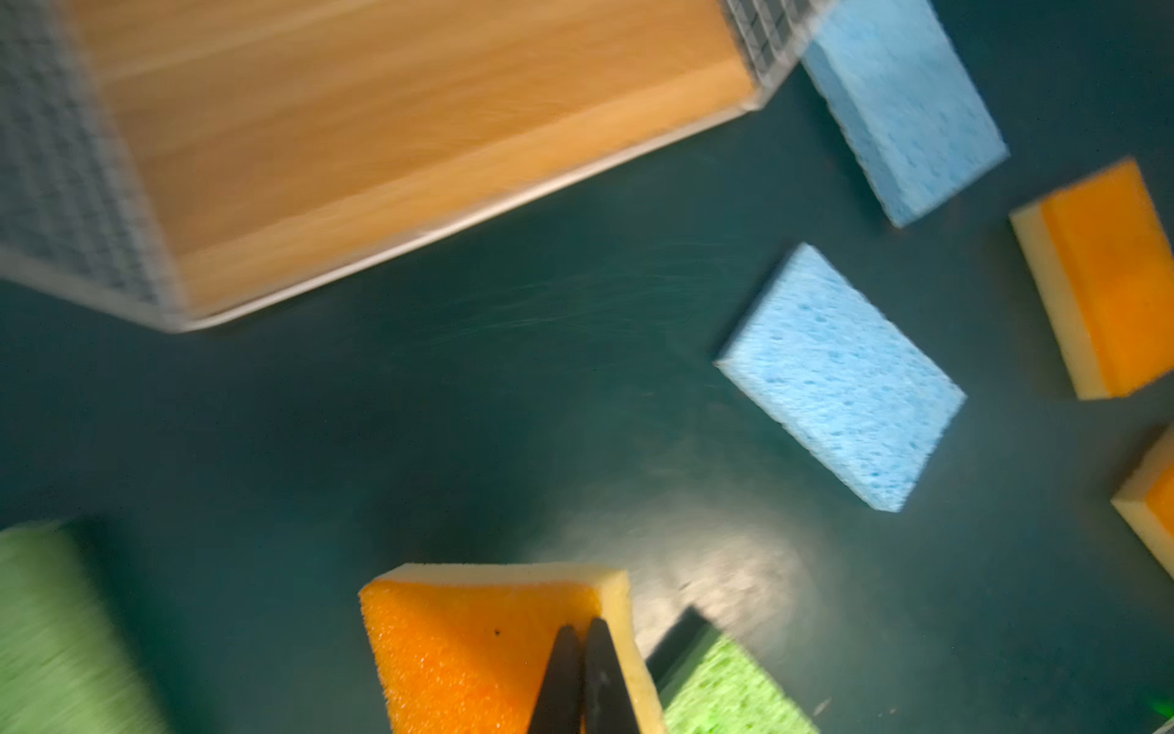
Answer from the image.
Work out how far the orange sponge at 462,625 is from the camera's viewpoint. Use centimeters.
Approximately 10.9 centimeters
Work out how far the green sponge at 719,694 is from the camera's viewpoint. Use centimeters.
Approximately 19.3 centimeters
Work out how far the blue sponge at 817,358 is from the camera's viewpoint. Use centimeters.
Approximately 21.3 centimeters
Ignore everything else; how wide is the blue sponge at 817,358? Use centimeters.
Approximately 8.0 centimeters
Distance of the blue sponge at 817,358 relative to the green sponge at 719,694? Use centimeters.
Approximately 16.1 centimeters
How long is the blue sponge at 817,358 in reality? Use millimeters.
Approximately 121 millimeters
